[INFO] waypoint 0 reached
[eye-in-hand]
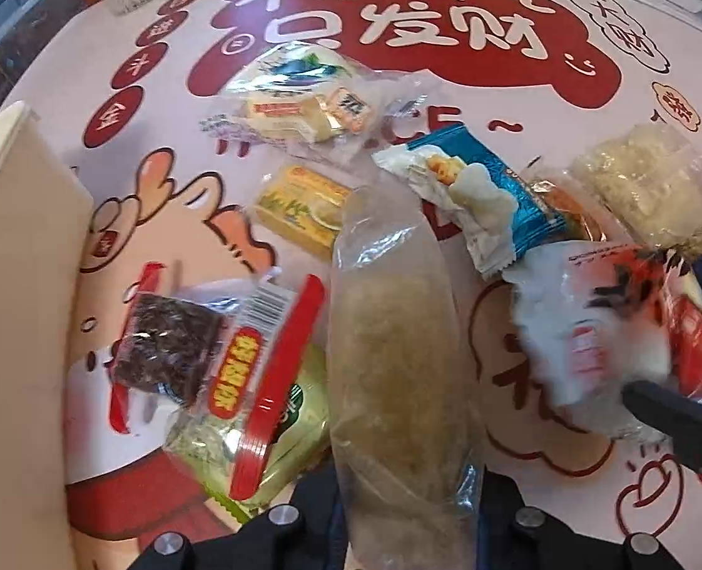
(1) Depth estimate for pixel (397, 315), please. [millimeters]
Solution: 91
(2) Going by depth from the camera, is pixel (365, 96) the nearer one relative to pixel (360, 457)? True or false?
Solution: False
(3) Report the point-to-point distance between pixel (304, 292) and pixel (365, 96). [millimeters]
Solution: 91
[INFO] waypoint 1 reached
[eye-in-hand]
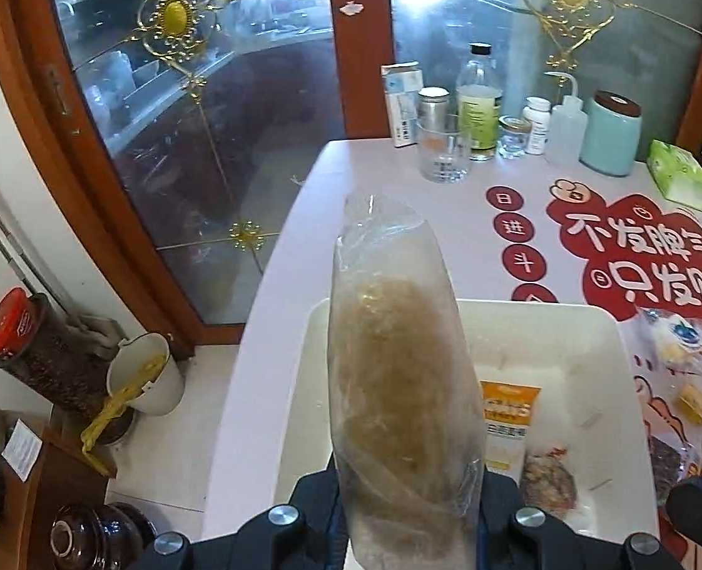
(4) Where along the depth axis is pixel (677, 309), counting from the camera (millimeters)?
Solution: 336
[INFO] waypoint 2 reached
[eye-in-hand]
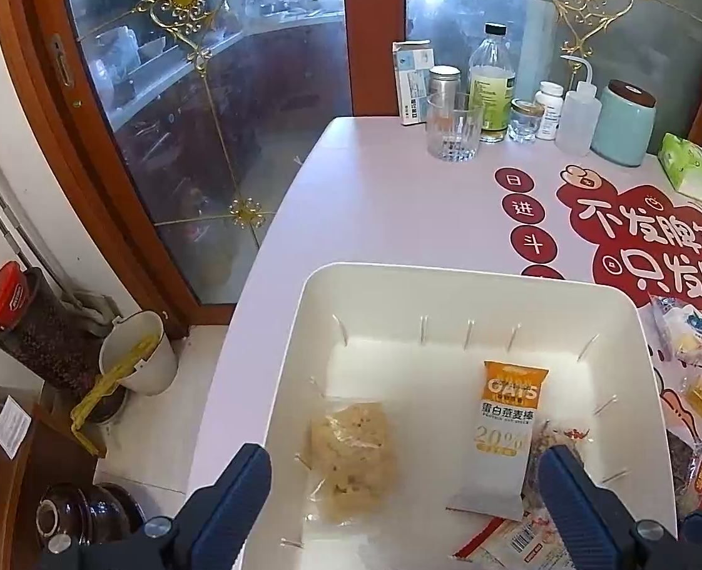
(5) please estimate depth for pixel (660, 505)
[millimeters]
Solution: 139
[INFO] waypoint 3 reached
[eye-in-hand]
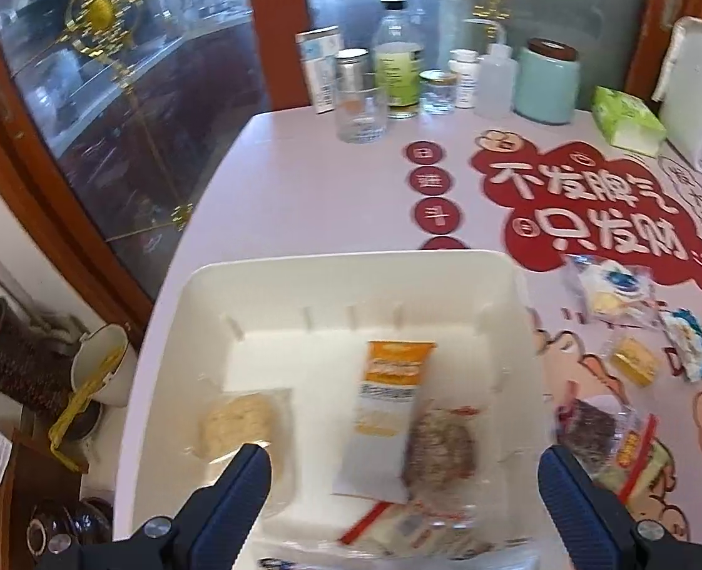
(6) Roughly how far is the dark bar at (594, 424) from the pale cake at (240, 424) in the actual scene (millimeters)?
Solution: 254
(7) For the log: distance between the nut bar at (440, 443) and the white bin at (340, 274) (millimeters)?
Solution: 135
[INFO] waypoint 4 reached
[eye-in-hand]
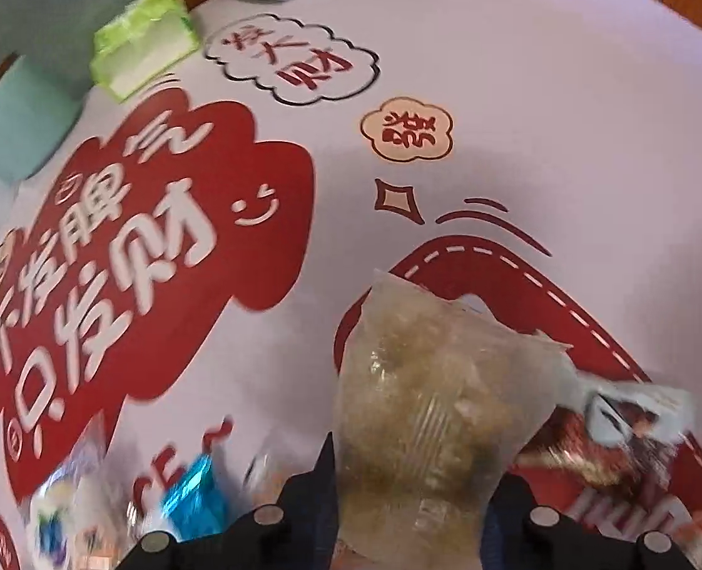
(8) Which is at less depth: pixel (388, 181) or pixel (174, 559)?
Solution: pixel (174, 559)
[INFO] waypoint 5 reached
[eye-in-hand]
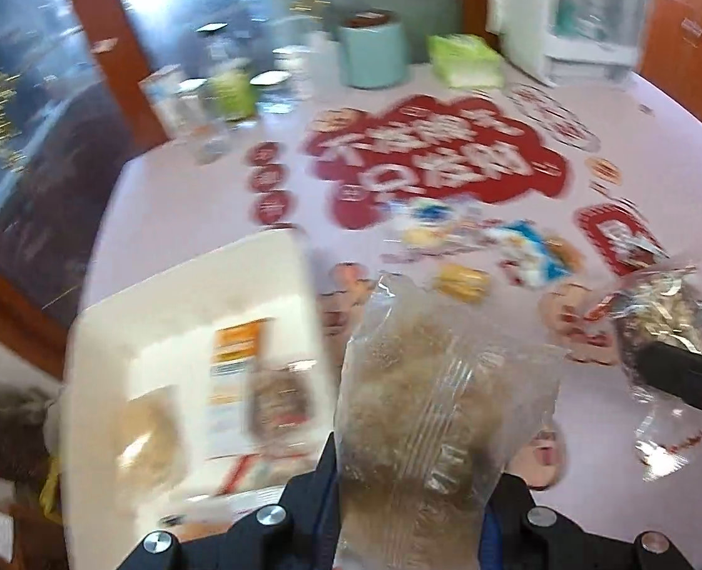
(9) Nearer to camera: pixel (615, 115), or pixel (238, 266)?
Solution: pixel (238, 266)
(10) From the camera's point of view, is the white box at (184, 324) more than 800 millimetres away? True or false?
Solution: False
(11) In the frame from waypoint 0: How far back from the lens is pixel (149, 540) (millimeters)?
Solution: 124
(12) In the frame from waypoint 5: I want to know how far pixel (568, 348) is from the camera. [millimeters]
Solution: 296
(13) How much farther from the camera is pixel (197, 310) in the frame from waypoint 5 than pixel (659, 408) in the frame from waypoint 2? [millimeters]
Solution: 186
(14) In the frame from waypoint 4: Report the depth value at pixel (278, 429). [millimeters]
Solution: 150
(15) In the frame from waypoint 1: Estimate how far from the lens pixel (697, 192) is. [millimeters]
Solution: 447
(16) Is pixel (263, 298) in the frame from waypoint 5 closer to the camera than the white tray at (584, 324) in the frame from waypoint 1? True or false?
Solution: False
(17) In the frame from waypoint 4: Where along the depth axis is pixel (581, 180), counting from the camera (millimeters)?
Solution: 167
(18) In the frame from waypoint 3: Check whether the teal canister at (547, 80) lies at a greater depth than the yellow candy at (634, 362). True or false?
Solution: True
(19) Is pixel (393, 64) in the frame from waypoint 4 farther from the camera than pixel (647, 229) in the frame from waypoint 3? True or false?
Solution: False
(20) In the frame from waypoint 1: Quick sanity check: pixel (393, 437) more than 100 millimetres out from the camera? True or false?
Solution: False
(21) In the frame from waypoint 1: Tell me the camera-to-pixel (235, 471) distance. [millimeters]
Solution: 291
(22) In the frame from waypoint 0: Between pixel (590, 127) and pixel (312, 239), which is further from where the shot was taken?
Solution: pixel (590, 127)
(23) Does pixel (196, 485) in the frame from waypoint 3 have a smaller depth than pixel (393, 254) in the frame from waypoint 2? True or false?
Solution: True
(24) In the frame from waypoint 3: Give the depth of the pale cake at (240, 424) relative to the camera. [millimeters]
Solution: 250
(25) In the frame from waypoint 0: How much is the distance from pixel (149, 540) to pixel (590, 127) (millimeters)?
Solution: 316
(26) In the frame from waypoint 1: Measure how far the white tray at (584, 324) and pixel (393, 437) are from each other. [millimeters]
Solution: 254
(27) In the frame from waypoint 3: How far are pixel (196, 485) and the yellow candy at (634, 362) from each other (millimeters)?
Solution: 361
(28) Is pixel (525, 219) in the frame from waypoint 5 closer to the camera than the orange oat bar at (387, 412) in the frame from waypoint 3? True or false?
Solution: False
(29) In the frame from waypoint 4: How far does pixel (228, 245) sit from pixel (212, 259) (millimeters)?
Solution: 11
